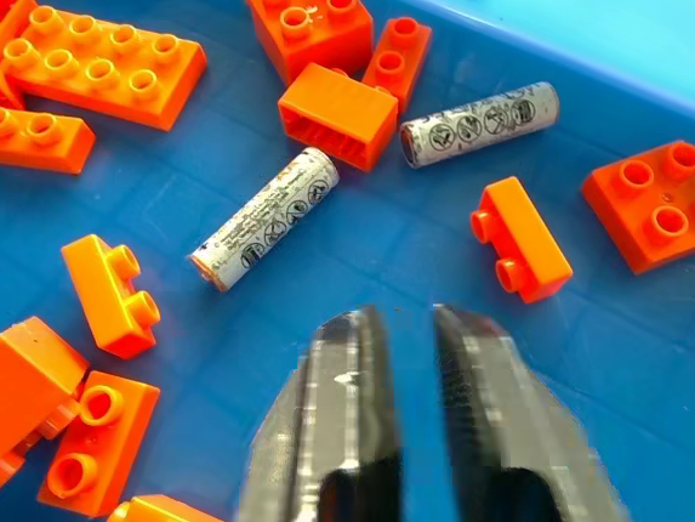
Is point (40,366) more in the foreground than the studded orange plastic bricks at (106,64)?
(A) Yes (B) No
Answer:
A
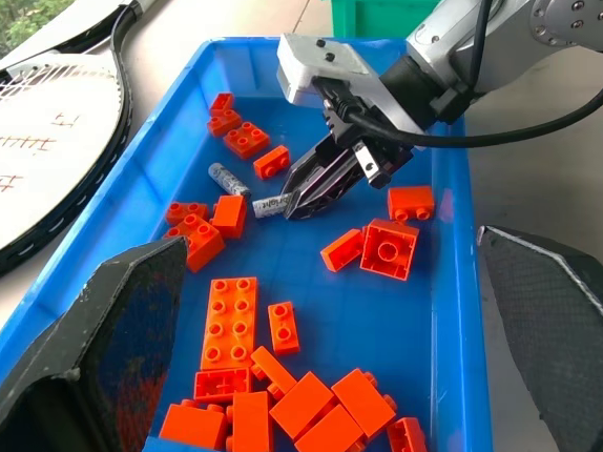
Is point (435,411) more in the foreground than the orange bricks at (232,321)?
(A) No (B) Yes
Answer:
B
